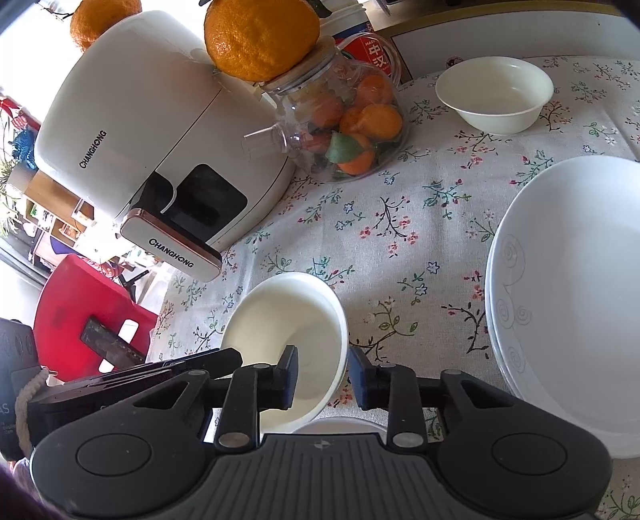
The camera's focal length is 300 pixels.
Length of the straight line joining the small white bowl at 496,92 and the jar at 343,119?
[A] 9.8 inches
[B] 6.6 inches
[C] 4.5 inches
[B]
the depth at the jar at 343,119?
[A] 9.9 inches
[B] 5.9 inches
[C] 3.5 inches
[A]
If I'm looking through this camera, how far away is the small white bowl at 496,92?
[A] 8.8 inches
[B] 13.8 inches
[A]
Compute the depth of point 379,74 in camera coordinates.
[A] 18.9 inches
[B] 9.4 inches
[B]
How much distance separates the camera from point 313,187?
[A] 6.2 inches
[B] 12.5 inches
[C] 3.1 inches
[B]
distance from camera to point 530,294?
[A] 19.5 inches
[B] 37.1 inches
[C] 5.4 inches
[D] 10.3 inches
[C]
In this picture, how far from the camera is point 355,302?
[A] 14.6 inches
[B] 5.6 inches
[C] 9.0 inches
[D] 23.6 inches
[C]
